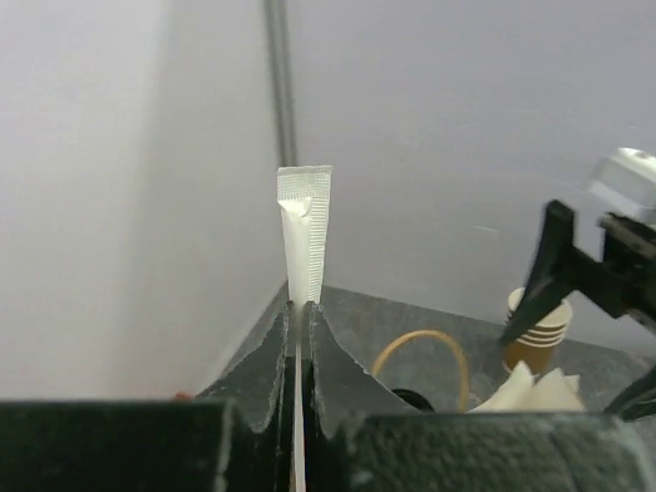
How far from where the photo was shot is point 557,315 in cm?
73.2

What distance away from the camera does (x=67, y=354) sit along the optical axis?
523 mm

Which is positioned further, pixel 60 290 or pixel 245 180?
pixel 245 180

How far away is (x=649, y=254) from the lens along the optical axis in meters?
0.322

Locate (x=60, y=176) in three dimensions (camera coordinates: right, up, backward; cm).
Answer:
(-26.8, 7.0, -47.8)

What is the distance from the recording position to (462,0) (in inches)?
26.81

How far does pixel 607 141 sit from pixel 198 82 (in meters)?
0.579

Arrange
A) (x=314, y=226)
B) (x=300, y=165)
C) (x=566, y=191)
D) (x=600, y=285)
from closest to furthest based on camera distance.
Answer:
1. (x=314, y=226)
2. (x=600, y=285)
3. (x=566, y=191)
4. (x=300, y=165)

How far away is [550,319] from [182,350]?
546 millimetres

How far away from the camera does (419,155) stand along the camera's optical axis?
2.711ft

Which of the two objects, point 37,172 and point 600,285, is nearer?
point 600,285

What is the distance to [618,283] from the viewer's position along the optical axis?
354mm

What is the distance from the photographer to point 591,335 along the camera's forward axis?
2.854 feet

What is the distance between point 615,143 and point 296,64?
495mm

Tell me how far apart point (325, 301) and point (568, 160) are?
490mm

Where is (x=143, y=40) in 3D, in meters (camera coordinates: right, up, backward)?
(-0.209, 0.232, -0.547)

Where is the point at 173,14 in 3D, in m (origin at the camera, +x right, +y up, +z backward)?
(-0.186, 0.278, -0.582)

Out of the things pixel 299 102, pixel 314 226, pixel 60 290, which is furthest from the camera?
pixel 299 102

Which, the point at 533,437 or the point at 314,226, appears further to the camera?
the point at 314,226

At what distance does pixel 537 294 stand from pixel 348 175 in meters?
0.553

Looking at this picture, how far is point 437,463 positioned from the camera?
1.25 inches

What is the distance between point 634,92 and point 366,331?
1.792ft

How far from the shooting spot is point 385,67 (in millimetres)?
766
